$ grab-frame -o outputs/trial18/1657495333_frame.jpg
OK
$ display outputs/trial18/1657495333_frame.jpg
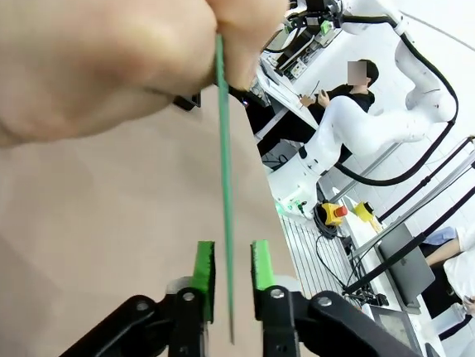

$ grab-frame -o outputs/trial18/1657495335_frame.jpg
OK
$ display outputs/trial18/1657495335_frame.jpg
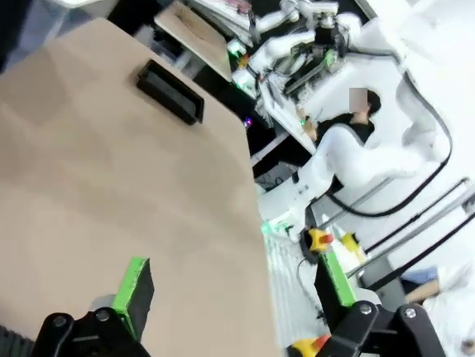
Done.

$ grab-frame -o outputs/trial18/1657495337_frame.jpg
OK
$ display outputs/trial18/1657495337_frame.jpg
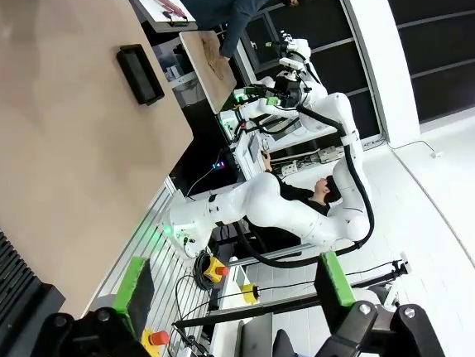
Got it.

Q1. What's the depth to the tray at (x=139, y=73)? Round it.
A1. 83 centimetres

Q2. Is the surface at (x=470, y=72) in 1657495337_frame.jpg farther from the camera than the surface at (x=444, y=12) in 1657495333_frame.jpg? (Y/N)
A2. Y

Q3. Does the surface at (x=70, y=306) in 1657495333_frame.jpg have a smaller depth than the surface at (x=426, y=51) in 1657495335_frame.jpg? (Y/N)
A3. Y

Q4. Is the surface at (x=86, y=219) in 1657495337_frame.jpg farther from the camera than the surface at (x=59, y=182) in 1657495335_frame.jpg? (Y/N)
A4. Y

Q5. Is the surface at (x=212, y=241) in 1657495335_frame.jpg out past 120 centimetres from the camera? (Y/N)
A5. N

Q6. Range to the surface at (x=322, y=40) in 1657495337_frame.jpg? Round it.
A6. 420 centimetres

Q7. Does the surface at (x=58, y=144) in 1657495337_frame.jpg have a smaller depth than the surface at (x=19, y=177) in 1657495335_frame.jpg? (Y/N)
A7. N

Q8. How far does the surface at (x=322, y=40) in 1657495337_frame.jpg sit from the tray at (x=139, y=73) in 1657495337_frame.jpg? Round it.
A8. 416 centimetres

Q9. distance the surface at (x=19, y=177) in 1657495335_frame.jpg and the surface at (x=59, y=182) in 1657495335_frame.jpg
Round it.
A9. 6 centimetres

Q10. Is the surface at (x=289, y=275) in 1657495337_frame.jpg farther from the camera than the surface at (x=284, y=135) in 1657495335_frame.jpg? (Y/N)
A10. Y

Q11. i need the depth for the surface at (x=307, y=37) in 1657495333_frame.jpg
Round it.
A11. 456 centimetres

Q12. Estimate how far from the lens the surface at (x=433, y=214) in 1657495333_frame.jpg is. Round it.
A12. 226 centimetres

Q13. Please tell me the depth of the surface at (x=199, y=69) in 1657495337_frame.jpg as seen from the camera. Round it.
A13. 193 centimetres

